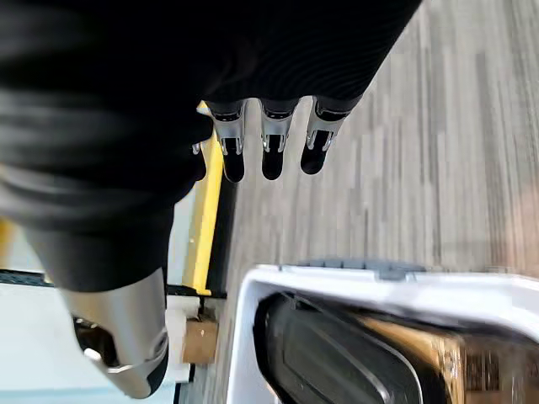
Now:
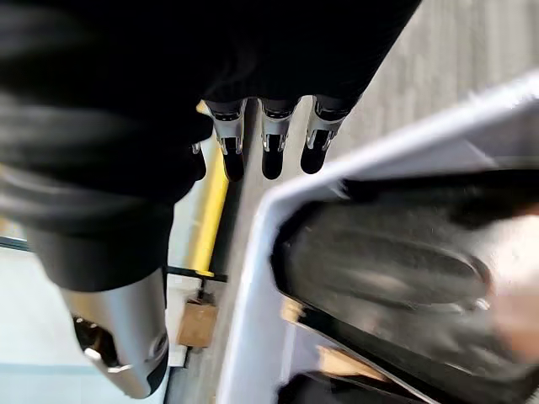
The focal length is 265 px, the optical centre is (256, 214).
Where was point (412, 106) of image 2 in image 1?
[381, 145]
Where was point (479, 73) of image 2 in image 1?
[439, 121]
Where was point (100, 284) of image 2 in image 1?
on the gripper
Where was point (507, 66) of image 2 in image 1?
[464, 119]
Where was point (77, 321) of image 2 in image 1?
on the gripper
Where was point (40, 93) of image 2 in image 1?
on the gripper
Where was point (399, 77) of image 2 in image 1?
[368, 114]
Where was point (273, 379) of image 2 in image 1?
out of view
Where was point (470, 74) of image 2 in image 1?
[431, 121]
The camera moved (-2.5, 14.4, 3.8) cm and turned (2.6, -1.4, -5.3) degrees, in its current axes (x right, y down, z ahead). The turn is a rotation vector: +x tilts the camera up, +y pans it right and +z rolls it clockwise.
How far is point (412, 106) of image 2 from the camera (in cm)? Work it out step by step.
Match in image 1: (381, 145)
Lens distortion: small
Without the rotation = (381, 145) rotated by (-2.6, 1.4, 5.3) degrees = (393, 169)
Disparity in y = 169 − 106 = 63 px
Pixels from centre = 169 − 214 = -45 px
Depth = (focal length × move down − pixels from centre × move ahead) / disparity = (265 × 14.4 − (-45) × 3.8) / 63 = (3816 − (-171)) / 63 = 3987 / 63 = 63.3 cm
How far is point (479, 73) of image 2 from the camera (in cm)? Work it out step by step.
Match in image 1: (439, 121)
Lens distortion: small
Without the rotation = (439, 121) rotated by (-2.6, 1.4, 5.3) degrees = (454, 150)
Disparity in y = 150 − 73 = 77 px
Pixels from centre = 150 − 214 = -64 px
Depth = (focal length × move down − pixels from centre × move ahead) / disparity = (265 × 14.4 − (-64) × 3.8) / 77 = (3816 − (-243.2)) / 77 = 4059.2 / 77 = 52.7 cm
